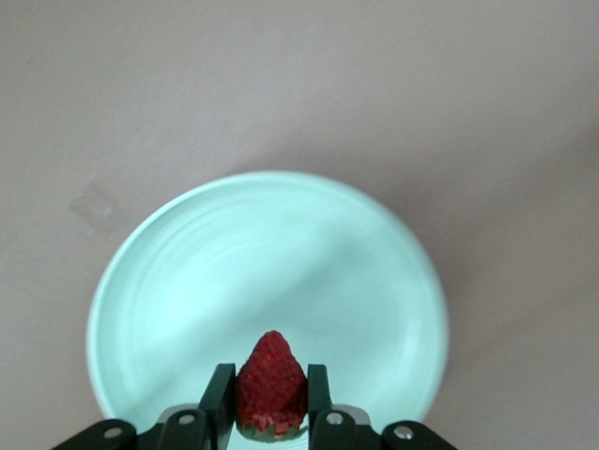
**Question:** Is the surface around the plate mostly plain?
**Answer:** Yes, it is a mostly plain surface with a few soft shadows and a faint mark.

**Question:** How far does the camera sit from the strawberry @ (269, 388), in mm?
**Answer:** 142mm.

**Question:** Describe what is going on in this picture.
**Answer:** A gripper with two black fingers is holding a red strawberry with its pointed end facing away from the gripper. Behind it is a round mint-green plate on a plain greyish-beige surface, with soft shadows to the right.

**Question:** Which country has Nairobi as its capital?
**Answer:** Nairobi is the capital of Kenya.

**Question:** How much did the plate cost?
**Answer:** I can't tell what the plate cost from a photo.

